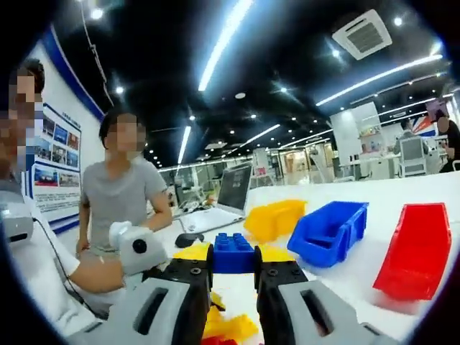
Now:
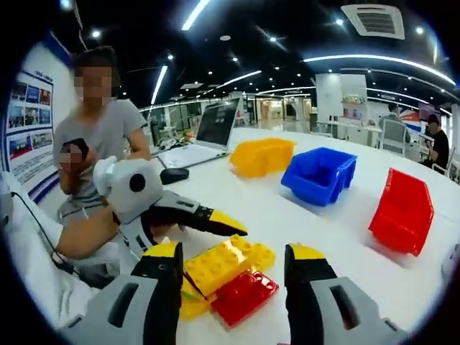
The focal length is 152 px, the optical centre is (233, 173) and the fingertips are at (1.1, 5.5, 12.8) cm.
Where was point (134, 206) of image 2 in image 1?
[137, 264]
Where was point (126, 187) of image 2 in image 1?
[130, 248]
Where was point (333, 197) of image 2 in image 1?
[341, 255]
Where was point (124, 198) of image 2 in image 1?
[129, 256]
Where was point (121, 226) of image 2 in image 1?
[125, 276]
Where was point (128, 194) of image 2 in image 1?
[132, 254]
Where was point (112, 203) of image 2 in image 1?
[120, 258]
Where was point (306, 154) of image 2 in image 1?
[315, 214]
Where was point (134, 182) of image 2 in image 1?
[136, 245]
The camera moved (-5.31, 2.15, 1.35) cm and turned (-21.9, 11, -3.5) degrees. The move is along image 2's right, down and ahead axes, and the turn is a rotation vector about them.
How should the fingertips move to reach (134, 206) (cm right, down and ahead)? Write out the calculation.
Same point in image 1: (137, 264)
Lens distortion: too large to triangulate
Depth ≈ 15.1 cm
Right of the camera ≈ -11.8 cm
Down from the camera ≈ 3.9 cm
From the fingertips = (right, down, depth) - fingertips = (-11.8, 3.9, 15.1) - (1.1, 5.5, 12.8) = (-12.9, -1.6, 2.3) cm
Between the fingers? no
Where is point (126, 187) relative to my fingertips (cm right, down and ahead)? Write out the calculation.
Same point in image 1: (130, 248)
Lens distortion: too large to triangulate
Depth ≈ 14.0 cm
Right of the camera ≈ -12.1 cm
Down from the camera ≈ 1.5 cm
From the fingertips = (right, down, depth) - fingertips = (-12.1, 1.5, 14.0) - (1.1, 5.5, 12.8) = (-13.2, -4.0, 1.2) cm
Between the fingers? no
